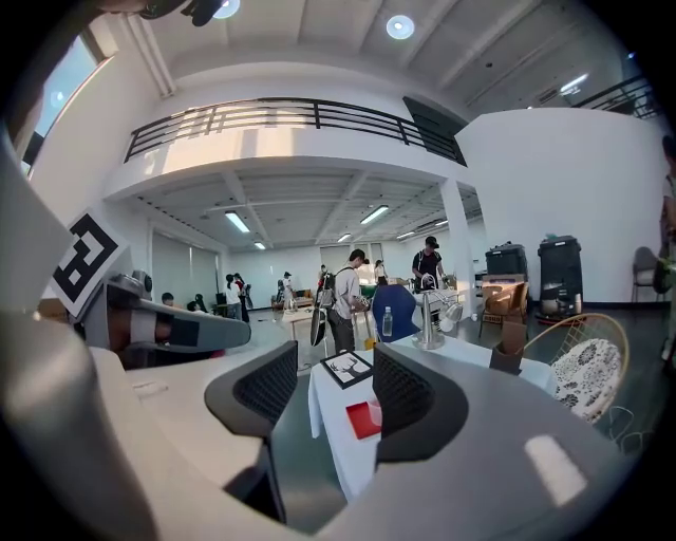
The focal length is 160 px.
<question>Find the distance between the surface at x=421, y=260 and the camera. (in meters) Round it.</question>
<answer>Around 2.4m.</answer>
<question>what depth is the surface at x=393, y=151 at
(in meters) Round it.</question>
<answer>Around 1.8m.</answer>
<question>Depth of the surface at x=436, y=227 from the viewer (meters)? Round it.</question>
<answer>Around 4.4m.</answer>
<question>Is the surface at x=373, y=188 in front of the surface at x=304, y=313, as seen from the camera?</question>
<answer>No.</answer>
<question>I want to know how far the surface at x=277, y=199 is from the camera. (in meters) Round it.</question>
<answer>Around 2.8m.</answer>
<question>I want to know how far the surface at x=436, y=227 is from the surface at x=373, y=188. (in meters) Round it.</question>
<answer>Around 2.9m.</answer>
